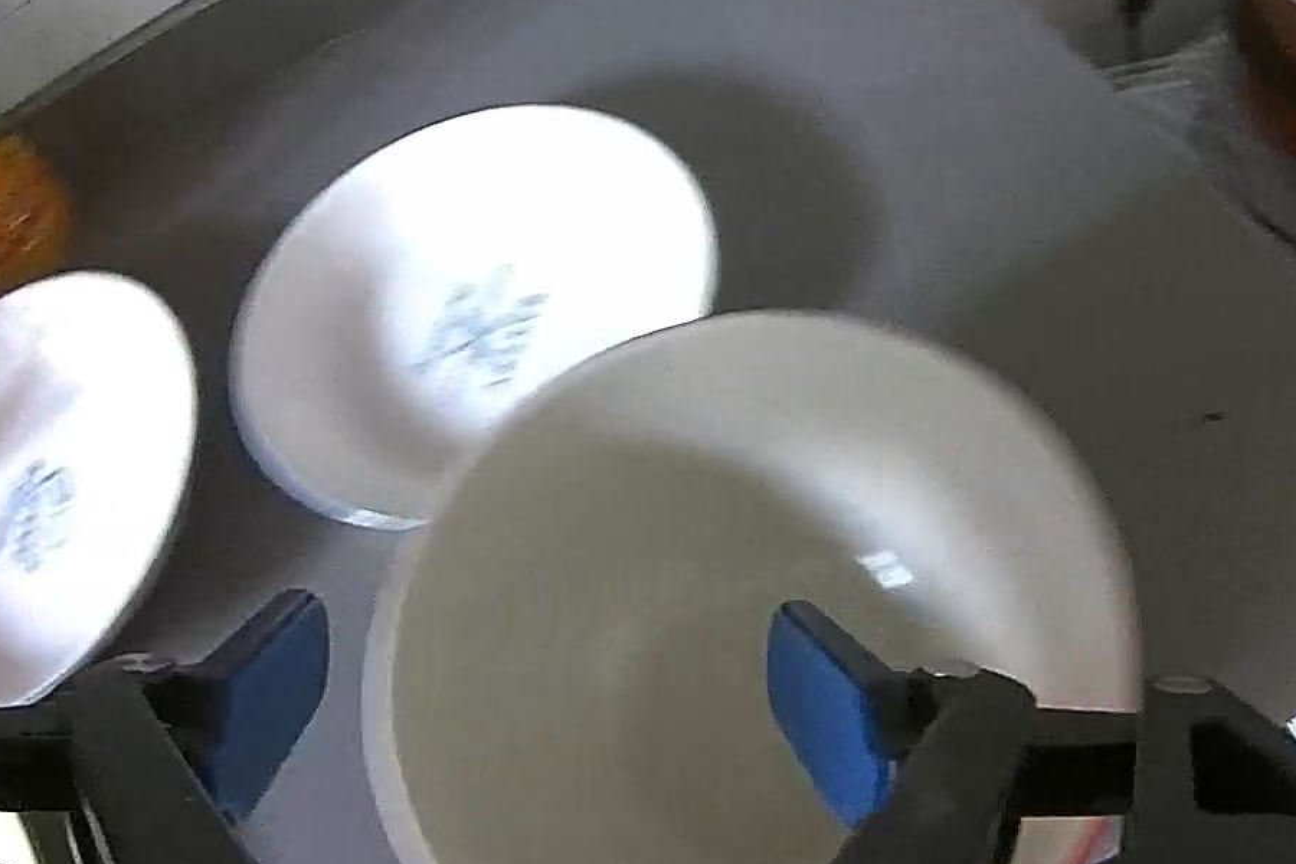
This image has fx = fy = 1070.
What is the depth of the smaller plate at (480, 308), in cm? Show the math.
Real size ≈ 17.7 cm
Edge pixels: (246, 448), (661, 142)
Size in the image = √((661 - 246)² + (448 - 142)²) = 516 px
Distance = focal length × real size / size in the image = 1070 × 17.7 / 516 = 36.7 cm
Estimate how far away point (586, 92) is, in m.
0.442
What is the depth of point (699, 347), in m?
0.231
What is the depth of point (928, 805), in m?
0.069
